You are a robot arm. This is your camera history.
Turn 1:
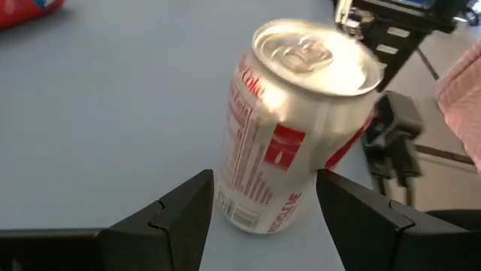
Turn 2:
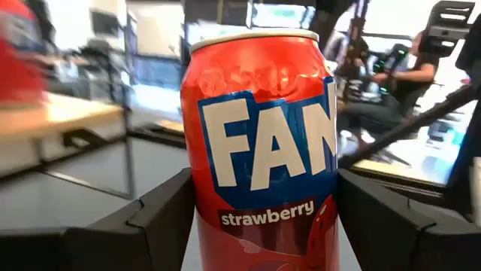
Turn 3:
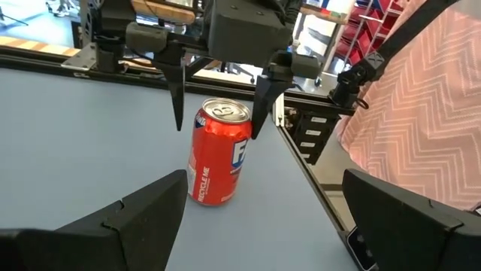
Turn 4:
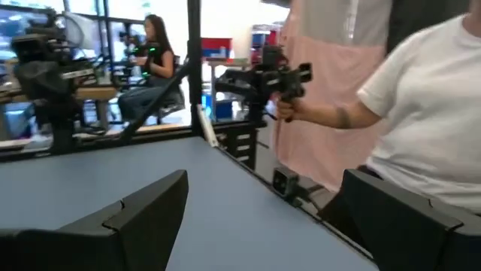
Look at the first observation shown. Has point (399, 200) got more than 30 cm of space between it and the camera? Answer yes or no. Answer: no
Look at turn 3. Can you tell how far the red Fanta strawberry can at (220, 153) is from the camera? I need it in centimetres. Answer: 26.1
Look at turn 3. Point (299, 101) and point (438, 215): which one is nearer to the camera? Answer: point (438, 215)
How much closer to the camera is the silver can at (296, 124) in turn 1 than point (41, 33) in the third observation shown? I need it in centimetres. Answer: 200.3
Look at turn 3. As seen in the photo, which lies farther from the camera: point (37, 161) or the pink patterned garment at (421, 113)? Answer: pink patterned garment at (421, 113)
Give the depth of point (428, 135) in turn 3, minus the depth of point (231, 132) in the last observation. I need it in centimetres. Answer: 95.3
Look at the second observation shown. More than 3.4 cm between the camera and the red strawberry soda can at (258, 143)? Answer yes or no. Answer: yes
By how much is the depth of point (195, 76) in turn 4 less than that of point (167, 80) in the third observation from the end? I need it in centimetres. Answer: 259.5
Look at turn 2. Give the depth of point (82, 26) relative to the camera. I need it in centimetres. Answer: 294.2
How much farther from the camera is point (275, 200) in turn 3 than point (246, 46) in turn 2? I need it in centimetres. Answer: 28.5
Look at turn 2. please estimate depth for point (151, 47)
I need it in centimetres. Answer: 333.2
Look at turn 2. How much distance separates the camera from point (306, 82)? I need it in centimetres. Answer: 8.0
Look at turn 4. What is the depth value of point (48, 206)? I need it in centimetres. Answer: 40.5
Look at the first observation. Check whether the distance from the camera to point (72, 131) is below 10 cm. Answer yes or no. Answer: no
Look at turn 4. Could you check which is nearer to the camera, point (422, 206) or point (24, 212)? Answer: point (422, 206)
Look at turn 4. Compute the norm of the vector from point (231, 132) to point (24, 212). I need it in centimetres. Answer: 64.6
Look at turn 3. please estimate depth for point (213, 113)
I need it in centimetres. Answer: 25.3
